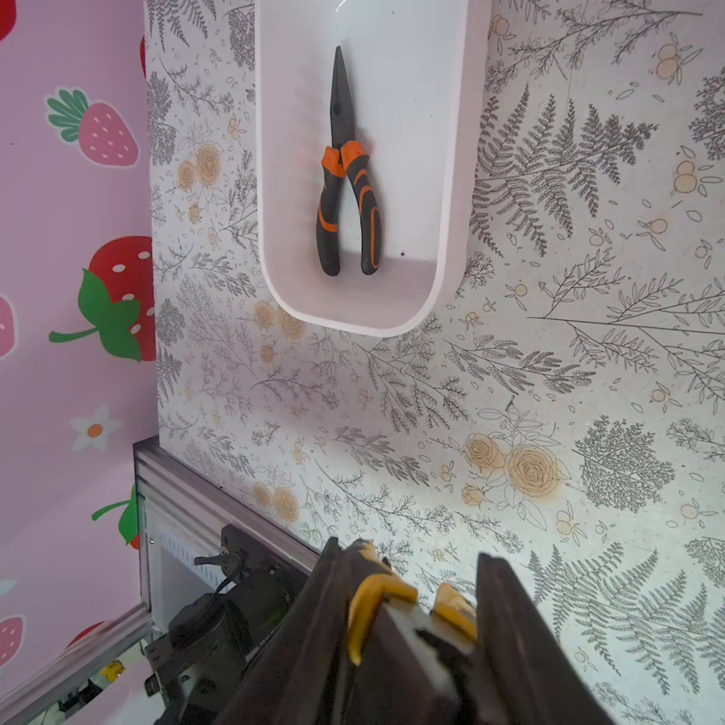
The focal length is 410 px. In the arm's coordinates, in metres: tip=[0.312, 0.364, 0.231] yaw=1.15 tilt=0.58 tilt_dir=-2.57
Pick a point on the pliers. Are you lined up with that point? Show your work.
Pliers: at (346, 159)
Spot straight below the gripper: (560, 385)
Gap right in the picture ≈ -0.169 m
Gap up in the picture ≈ 0.157 m
Picture right, in the arm's axes = (cos(yaw), sin(yaw)) = (cos(1.15), sin(1.15)) = (0.408, 0.913)
Picture up, in the arm's axes = (-sin(yaw), cos(yaw)) = (-0.913, 0.408)
Move = gap right * picture right + gap up * picture up = -0.169 * (0.408, 0.913) + 0.157 * (-0.913, 0.408) = (-0.212, -0.090) m
New position = tip + move = (0.312, 0.364) + (-0.212, -0.090) = (0.100, 0.274) m
Length of the move = sqrt((-0.212)^2 + (-0.090)^2) = 0.230 m
Lined up (within 0.02 m)? 0.230 >= 0.02, so no
